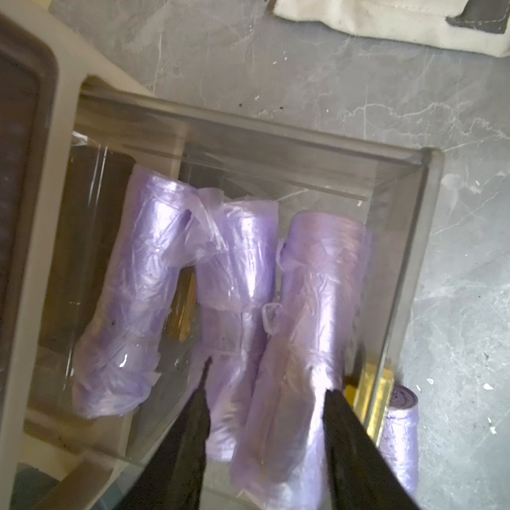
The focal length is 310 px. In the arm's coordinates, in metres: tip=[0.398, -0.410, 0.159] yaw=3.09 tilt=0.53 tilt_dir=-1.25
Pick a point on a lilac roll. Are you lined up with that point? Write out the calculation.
Lilac roll: pixel (278, 465)
Going straight down, the gripper lands at: (270, 382)
Offset right in the picture ≈ 0.003 m
Offset up in the picture ≈ -0.023 m
Picture right, in the arm's axes = (cos(yaw), sin(yaw)) = (cos(3.09), sin(3.09)) = (-0.999, 0.052)
Picture up, in the arm's axes = (-sin(yaw), cos(yaw)) = (-0.052, -0.999)
Move = offset right × picture right + offset up × picture up = 0.003 × (-0.999, 0.052) + (-0.023) × (-0.052, -0.999) = (-0.002, 0.023) m
Goal = tip + move = (0.398, -0.410) + (-0.002, 0.023) = (0.396, -0.387) m
Distance to move = √((-0.002)² + 0.023²) = 0.023 m
Lined up (within 0.02 m)? 0.023 ≥ 0.02, so no
